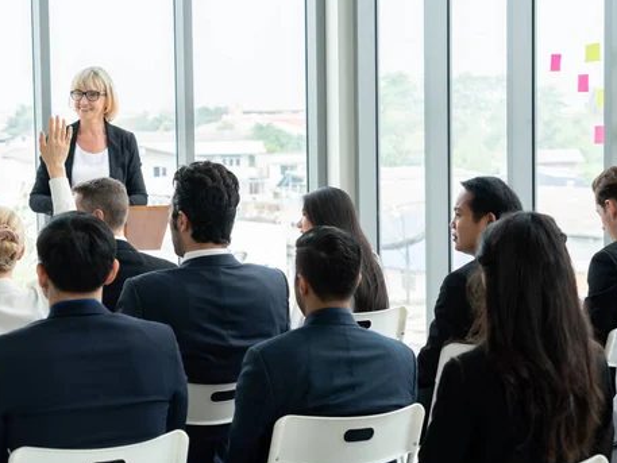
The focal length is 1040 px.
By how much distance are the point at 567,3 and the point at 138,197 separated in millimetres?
2398

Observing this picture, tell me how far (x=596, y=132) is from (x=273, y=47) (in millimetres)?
2452

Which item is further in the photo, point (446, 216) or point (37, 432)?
point (446, 216)

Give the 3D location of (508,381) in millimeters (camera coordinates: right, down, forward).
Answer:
(405, 304, 2119)

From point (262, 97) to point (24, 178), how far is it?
166 centimetres

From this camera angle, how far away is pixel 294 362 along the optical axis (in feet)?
8.12

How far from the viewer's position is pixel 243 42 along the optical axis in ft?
22.1

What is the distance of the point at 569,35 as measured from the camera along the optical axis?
531 cm

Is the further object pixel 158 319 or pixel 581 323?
pixel 158 319

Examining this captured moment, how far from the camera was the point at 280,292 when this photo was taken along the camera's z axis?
10.4 feet

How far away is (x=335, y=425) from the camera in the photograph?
8.00 feet

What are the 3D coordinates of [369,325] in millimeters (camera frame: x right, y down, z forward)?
(221, 344, 3796)

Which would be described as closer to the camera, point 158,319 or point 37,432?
point 37,432

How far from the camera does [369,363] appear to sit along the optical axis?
2548mm

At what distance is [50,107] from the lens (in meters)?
6.03

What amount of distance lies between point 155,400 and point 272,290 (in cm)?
75

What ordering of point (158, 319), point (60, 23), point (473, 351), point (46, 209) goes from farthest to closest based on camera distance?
point (60, 23)
point (46, 209)
point (158, 319)
point (473, 351)

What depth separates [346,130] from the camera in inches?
268

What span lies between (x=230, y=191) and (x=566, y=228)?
8.78 ft

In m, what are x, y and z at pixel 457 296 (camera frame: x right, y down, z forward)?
(0.48, 0.21, 3.36)

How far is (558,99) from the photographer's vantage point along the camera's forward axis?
542 cm

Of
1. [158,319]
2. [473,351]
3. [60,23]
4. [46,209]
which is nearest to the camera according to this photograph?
[473,351]

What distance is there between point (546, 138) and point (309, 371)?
3.37 m
